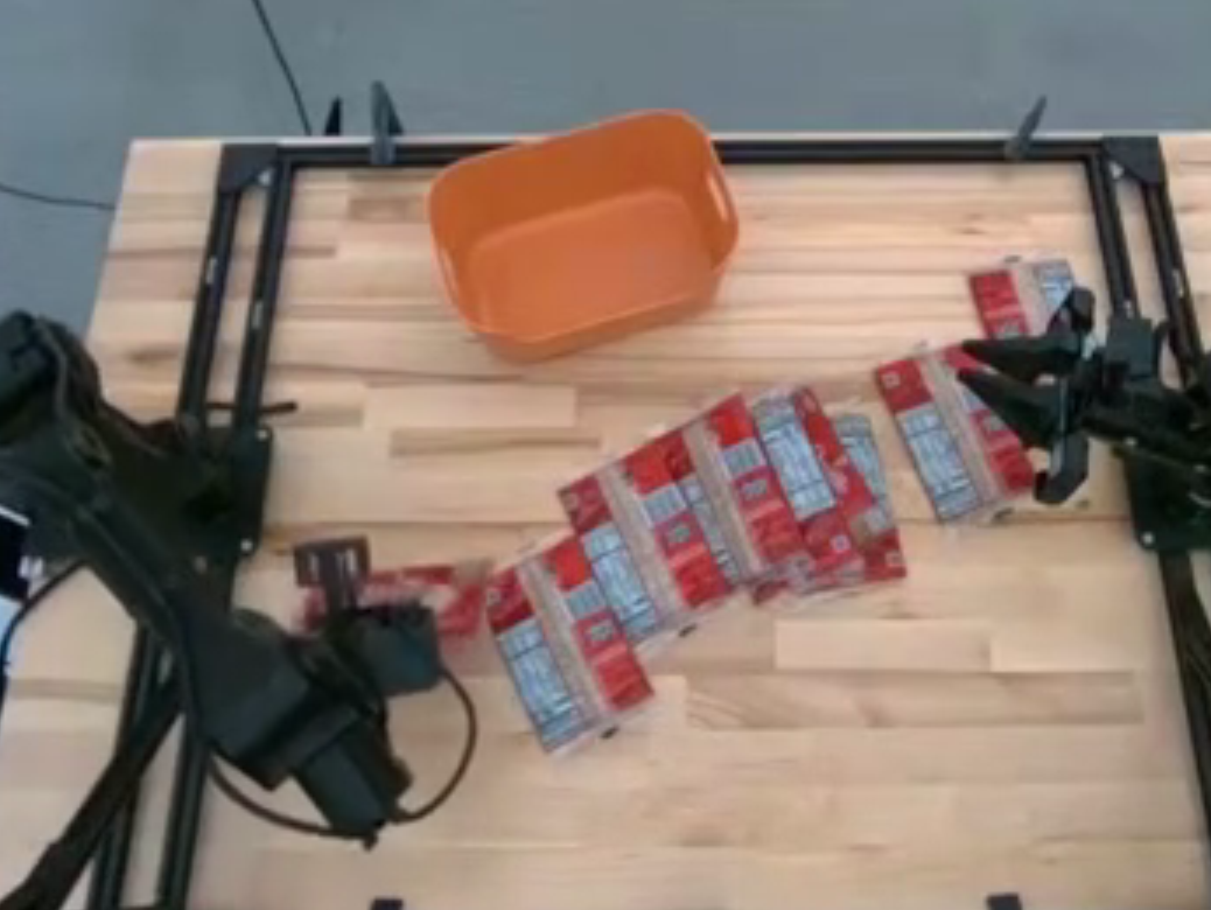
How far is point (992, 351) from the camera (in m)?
0.88
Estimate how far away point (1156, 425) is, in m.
0.84
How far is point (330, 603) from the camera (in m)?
0.84
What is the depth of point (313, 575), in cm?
83.4
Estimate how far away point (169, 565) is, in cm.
64.4
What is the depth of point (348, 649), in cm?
78.6
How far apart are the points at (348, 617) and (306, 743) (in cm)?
15.3
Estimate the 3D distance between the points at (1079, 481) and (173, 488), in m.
0.69
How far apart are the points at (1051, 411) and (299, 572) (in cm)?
57.1
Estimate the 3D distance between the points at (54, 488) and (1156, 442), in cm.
74.3
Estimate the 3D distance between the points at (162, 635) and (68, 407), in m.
0.14
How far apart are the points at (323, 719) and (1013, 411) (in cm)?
53.6
